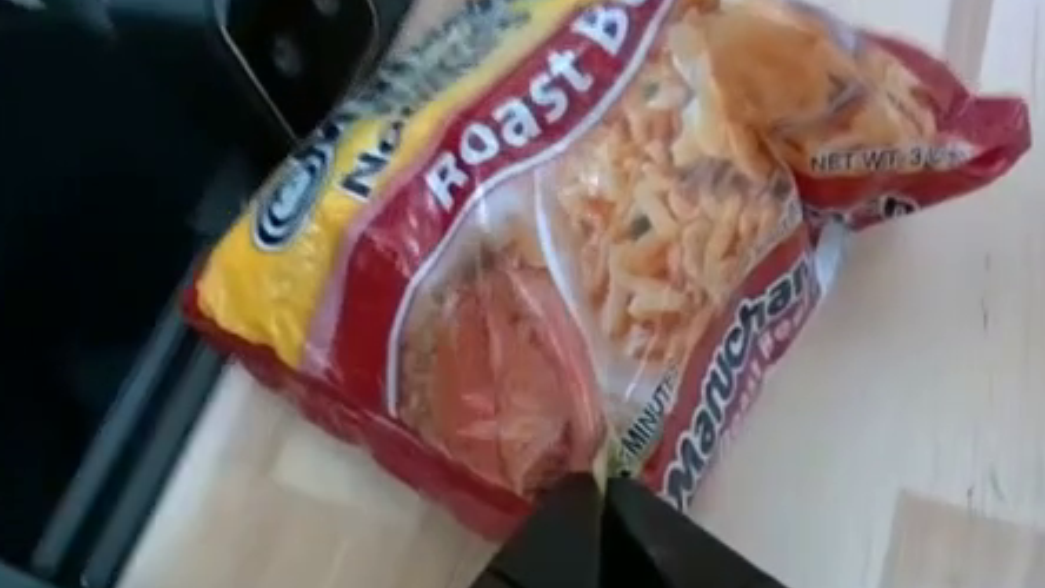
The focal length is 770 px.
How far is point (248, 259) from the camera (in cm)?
12.9
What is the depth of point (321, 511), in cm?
15.1
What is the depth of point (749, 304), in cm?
12.4
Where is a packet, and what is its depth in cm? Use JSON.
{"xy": [580, 210], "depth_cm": 11.3}
